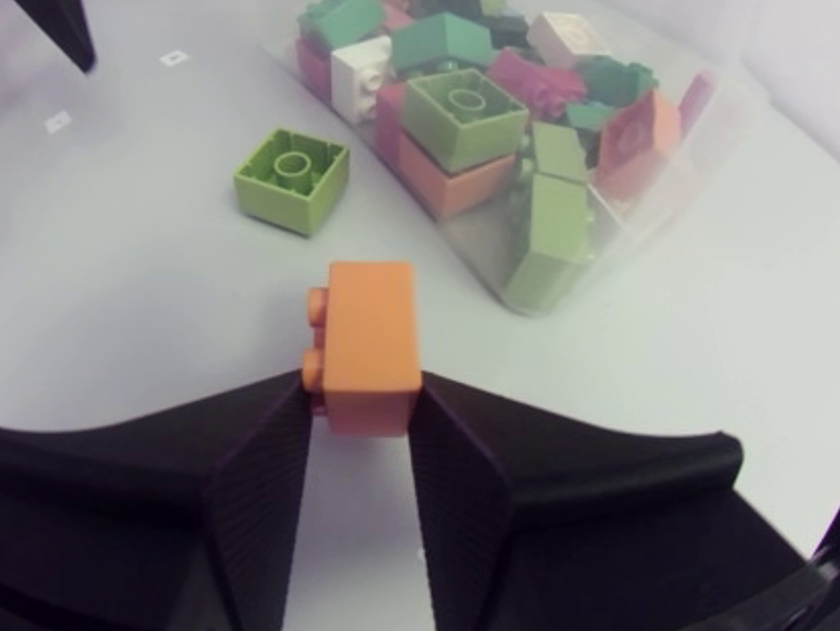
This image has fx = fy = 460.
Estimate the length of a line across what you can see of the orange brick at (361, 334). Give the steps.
Physical span ~ 3.9 cm
Edge pixels: (361, 261), (361, 436)
Span in pixels = 436 - 261 = 175 px
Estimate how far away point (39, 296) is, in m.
0.150
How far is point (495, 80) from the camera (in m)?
0.114
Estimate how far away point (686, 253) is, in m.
0.174
